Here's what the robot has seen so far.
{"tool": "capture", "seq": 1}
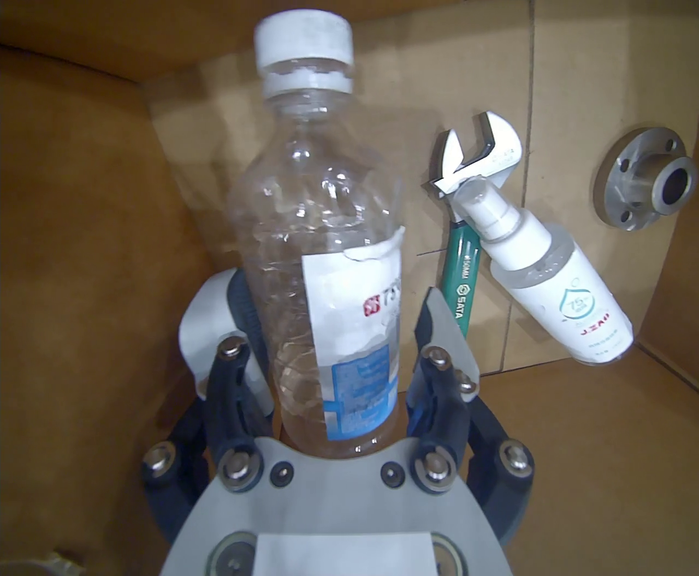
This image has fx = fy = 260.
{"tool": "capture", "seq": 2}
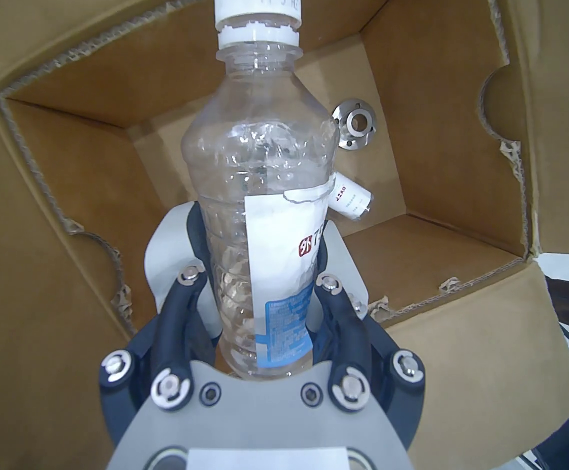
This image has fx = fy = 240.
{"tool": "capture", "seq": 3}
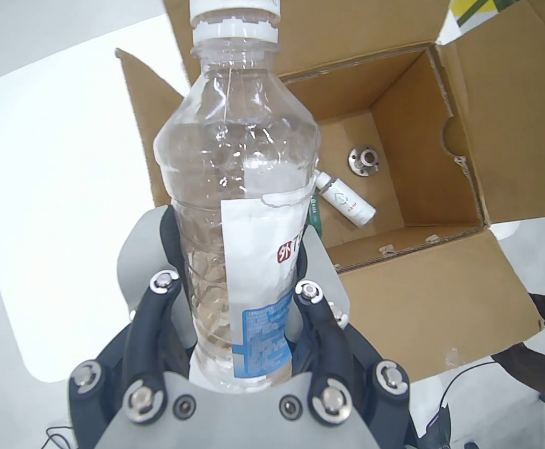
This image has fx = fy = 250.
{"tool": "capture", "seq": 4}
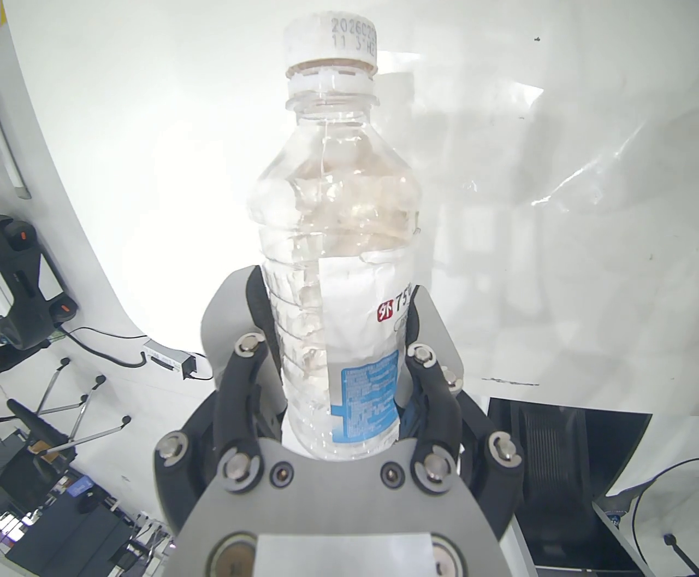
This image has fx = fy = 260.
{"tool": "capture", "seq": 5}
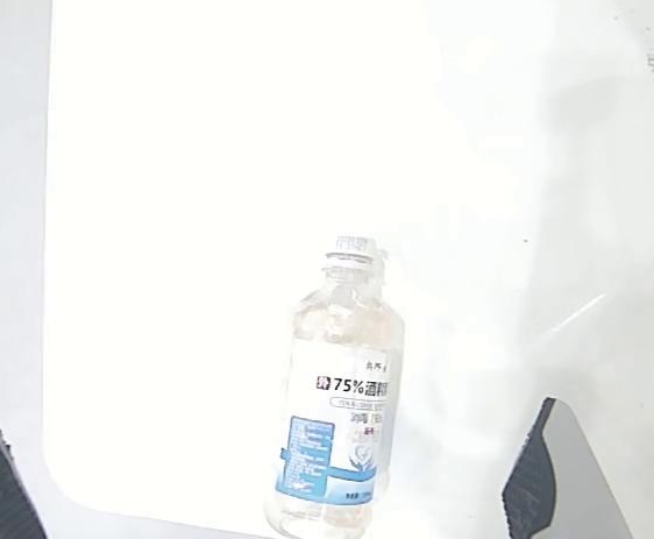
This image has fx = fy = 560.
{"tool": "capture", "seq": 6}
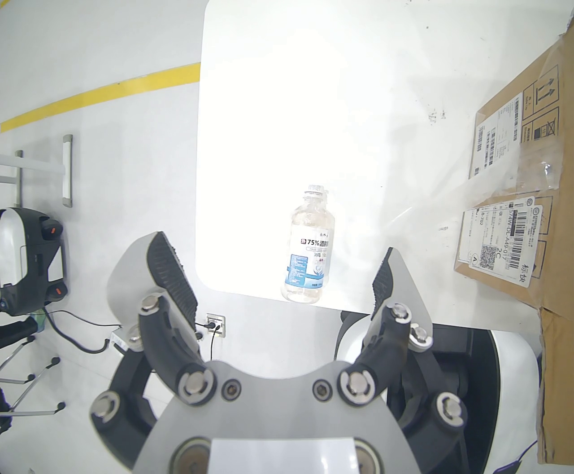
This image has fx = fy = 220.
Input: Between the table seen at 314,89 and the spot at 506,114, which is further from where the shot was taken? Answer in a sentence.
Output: The farther one is the table seen at 314,89.
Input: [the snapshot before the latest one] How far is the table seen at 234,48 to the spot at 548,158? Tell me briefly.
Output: Approximately 215 mm.
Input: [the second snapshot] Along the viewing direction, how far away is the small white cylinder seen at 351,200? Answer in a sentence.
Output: The camera is 269 mm from the small white cylinder seen at 351,200.
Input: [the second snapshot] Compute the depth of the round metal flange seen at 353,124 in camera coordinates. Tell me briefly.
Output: About 273 mm.
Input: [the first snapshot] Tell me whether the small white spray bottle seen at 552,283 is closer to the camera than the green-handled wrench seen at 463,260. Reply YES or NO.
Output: YES
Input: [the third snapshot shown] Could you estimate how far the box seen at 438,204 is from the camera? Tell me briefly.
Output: Maybe 372 mm.
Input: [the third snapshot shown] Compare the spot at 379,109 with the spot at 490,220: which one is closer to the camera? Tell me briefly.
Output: The spot at 490,220, I think.
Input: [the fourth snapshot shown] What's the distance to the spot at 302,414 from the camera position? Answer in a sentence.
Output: The depth is 121 mm.
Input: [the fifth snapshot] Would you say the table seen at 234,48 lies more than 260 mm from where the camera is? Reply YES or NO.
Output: YES
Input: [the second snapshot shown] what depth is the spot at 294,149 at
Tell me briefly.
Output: Roughly 81 mm.
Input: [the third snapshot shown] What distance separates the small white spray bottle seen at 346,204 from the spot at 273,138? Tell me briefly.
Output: Around 374 mm, point to point.
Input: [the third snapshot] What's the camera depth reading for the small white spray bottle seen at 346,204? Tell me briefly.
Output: 437 mm from the camera.
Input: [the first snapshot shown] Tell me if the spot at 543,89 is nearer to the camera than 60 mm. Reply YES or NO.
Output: NO
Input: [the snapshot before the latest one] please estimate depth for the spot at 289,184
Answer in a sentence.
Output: It's 386 mm away.
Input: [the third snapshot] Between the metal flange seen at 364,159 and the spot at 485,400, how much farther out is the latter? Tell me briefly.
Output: About 676 mm further away.
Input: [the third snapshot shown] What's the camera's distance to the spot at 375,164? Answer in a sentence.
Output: I'd estimate 461 mm.
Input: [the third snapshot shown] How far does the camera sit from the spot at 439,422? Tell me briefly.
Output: 759 mm from the camera.
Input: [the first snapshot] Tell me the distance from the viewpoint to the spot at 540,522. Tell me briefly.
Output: Roughly 120 mm.
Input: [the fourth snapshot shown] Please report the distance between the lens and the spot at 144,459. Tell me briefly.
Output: Depth: 2217 mm.
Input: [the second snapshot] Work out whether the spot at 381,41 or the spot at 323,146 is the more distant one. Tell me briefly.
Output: Probably the spot at 381,41.
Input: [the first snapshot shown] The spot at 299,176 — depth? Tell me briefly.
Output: Approximately 81 mm.
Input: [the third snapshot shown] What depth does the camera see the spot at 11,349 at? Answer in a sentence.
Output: I'd estimate 884 mm.
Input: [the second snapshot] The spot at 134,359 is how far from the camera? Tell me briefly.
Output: Depth: 67 mm.
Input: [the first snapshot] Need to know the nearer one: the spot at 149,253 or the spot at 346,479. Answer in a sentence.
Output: It looks like the spot at 346,479 is nearer.
